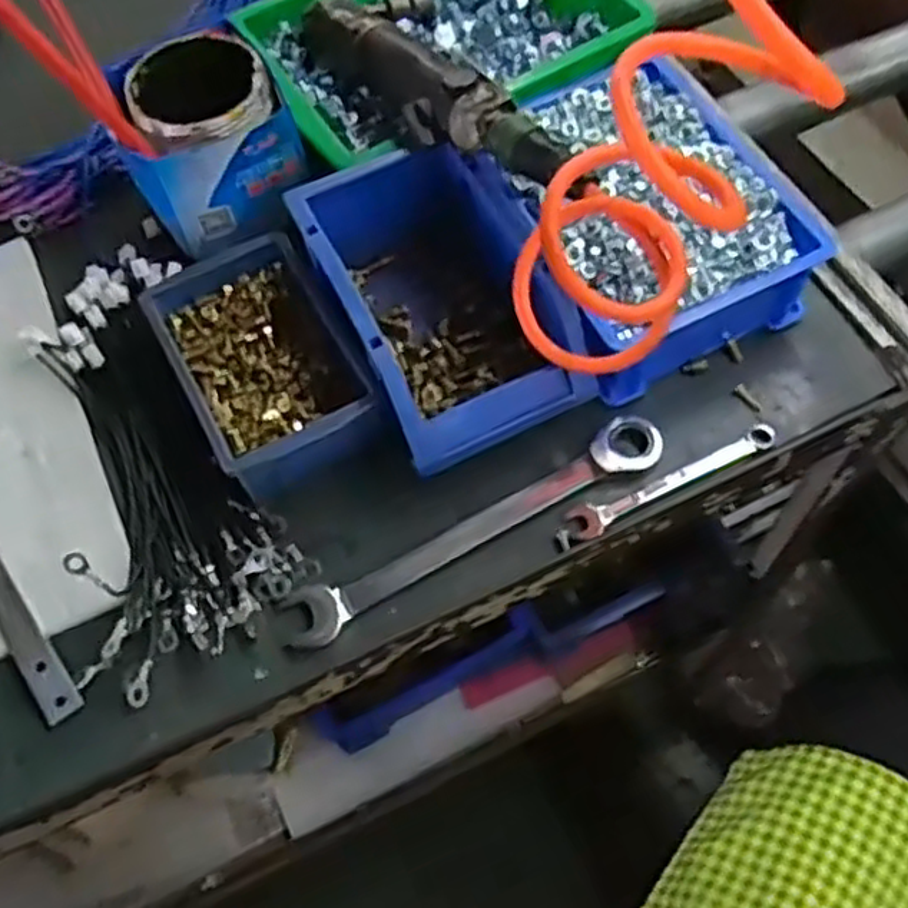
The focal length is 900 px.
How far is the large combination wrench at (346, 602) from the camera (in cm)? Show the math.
Opposite edges: (289, 639), (661, 437)
Physical span across the line of sight: about 23.2 cm
Span in pixels = sqrt((661 - 289)^2 + (639 - 437)^2) = 423 px
Depth = focal length * physical span / span in pixels = 900 * 23.2 / 423 = 49.4 cm
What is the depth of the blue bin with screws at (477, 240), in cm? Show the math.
Opposite edges: (379, 158), (518, 434)
Physical span across the line of sight: about 18.2 cm
Span in pixels = sqrt((518 - 379)^2 + (434 - 158)^2) = 309 px
Depth = focal length * physical span / span in pixels = 900 * 18.2 / 309 = 53.0 cm
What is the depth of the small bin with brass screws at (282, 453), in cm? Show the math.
Opposite edges: (212, 256), (318, 471)
Physical span across the line of sight: about 13.9 cm
Span in pixels = sqrt((318 - 212)^2 + (471 - 256)^2) = 240 px
Depth = focal length * physical span / span in pixels = 900 * 13.9 / 240 = 52.1 cm
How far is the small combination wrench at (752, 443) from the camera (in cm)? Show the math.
Opposite edges: (554, 537), (776, 434)
Physical span across the line of sight: about 13.7 cm
Span in pixels = sqrt((776 - 554)^2 + (537 - 434)^2) = 245 px
Depth = focal length * physical span / span in pixels = 900 * 13.7 / 245 = 50.3 cm
